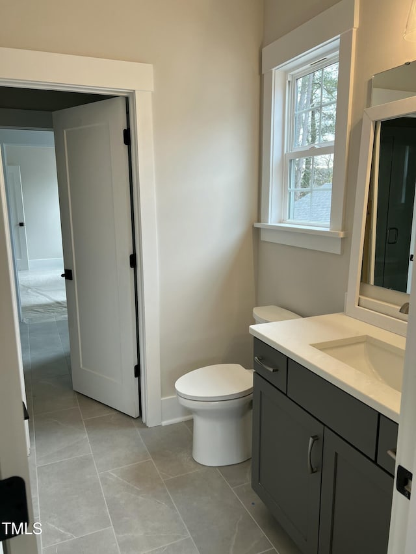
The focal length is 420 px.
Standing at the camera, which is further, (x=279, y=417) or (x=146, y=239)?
(x=146, y=239)

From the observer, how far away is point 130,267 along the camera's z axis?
2.68m

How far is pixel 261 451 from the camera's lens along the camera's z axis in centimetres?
188

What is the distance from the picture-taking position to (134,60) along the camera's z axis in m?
2.37

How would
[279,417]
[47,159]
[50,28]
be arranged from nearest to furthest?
[279,417]
[50,28]
[47,159]

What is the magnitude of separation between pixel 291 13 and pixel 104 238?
1.72 meters

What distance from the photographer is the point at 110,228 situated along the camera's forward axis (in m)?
2.72

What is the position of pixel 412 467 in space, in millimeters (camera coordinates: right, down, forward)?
(393, 368, 813)

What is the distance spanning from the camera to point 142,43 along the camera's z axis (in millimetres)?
2377

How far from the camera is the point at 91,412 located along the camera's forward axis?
9.75ft

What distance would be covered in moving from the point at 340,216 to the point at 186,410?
5.36ft

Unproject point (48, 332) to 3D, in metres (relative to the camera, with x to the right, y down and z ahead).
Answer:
(-1.81, 0.63, 4.80)

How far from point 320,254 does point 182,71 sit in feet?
4.42

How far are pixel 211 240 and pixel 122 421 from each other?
1354 mm

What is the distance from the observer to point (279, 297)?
8.94 feet

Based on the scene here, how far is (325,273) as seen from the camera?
7.47 ft

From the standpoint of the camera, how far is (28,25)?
2.13 meters

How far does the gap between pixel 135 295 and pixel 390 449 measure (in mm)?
1882

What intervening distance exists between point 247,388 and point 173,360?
0.67 meters

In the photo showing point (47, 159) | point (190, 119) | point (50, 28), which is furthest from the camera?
point (47, 159)

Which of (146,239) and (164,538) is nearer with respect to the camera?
(164,538)

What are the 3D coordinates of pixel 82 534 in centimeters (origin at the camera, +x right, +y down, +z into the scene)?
(-56, 116, 190)

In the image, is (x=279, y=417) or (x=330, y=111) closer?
(x=279, y=417)
